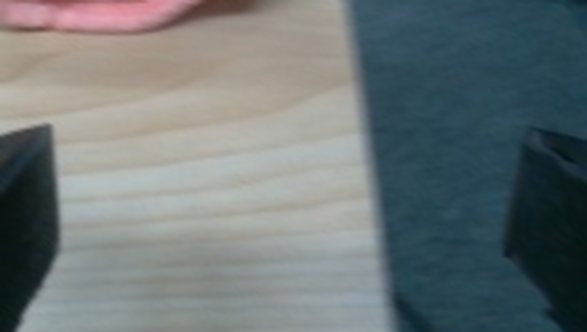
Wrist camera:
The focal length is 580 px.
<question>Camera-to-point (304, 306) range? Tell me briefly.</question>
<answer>Maybe 126 mm.</answer>
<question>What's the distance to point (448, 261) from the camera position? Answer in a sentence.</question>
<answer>It's roughly 830 mm from the lens.</answer>
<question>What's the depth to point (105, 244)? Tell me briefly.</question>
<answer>Looks like 130 mm.</answer>
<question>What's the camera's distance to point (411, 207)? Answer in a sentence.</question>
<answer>I'd estimate 880 mm.</answer>
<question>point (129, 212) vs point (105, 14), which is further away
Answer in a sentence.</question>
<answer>Point (105, 14) is deeper.</answer>
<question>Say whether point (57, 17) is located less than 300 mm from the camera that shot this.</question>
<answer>yep</answer>
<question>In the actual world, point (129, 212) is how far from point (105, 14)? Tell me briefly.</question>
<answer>70 mm or so.</answer>
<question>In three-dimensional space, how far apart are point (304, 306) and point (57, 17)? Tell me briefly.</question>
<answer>Best guess: 114 mm.</answer>
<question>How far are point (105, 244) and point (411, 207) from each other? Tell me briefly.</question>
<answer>Estimated: 780 mm.</answer>
